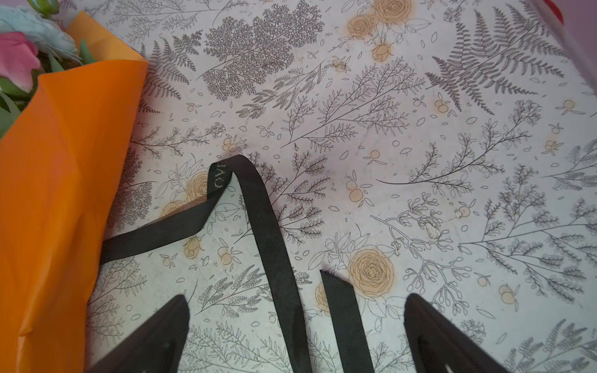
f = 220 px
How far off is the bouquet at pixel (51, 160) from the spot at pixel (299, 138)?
~21.5 centimeters

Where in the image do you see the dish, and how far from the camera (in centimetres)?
No dish in view, so I can't say.

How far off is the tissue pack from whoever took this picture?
This image doesn't seem to have a tissue pack in it.

